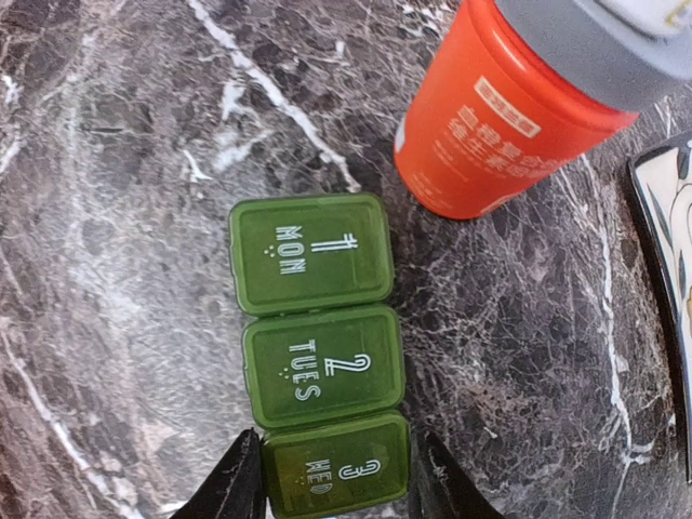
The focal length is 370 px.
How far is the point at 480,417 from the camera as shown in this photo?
5.41 inches

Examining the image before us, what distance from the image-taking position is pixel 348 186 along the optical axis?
0.475 ft

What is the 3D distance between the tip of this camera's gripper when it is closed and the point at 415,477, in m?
0.023

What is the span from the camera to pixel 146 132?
0.140 meters

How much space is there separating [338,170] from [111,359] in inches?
4.72

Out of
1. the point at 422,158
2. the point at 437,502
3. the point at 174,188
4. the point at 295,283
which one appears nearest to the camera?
the point at 437,502

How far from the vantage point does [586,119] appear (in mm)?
61

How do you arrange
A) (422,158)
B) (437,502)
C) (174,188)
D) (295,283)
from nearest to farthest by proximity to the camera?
(437,502), (295,283), (422,158), (174,188)

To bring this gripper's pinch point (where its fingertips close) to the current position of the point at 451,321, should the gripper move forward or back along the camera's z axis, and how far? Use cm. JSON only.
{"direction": "forward", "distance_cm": 4.8}

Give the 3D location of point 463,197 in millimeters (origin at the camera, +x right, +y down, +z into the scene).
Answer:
(43, -21, 119)

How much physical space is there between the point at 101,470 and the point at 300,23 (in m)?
0.224

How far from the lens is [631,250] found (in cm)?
15.6

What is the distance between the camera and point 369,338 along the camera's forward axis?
0.090m

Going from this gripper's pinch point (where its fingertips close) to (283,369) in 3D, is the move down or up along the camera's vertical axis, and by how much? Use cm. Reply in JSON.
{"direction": "up", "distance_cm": 2.6}

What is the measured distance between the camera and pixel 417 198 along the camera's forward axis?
14.0 centimetres

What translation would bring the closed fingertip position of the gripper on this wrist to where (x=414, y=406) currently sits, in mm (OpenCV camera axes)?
(31, 5, 42)

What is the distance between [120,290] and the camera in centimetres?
13.1

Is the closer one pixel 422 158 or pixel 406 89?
pixel 422 158

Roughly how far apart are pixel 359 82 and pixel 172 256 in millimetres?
108

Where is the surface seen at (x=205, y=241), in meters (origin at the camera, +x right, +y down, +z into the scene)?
(-0.050, -0.007, 0.137)

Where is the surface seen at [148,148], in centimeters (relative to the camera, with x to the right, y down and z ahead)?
(-8.0, -4.8, 13.9)

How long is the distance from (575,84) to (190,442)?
0.163m

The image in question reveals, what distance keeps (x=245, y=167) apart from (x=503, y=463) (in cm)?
16.8

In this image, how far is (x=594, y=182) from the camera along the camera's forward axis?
0.158 metres

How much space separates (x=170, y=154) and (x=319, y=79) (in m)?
0.072

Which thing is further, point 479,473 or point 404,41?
point 404,41

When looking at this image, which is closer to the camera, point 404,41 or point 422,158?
point 422,158
